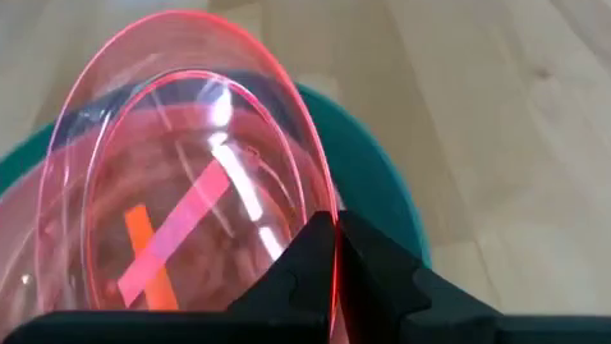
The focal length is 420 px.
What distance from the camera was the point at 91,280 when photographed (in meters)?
0.17

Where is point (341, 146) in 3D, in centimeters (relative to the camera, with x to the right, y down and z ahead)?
(1.6, -1.2, 18.5)

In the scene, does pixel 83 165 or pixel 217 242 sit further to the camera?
pixel 83 165

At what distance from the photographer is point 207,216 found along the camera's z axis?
154mm

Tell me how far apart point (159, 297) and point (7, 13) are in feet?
1.48

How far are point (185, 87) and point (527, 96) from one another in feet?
0.59

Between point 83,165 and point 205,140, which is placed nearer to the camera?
point 205,140

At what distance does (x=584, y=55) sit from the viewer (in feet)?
0.76

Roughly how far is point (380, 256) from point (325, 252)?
1.0 cm

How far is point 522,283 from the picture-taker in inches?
6.89

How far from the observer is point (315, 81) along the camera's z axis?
267mm

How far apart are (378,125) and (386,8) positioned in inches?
4.25

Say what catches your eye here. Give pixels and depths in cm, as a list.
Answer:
- orange strip [139, 238]: 16.4 cm

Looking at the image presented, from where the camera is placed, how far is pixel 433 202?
0.665 feet

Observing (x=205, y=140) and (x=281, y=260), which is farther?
(x=205, y=140)

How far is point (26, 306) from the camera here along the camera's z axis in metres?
0.18

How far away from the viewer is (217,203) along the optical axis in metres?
0.15

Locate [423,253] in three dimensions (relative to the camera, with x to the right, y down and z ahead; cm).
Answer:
(4.2, 2.9, 15.0)
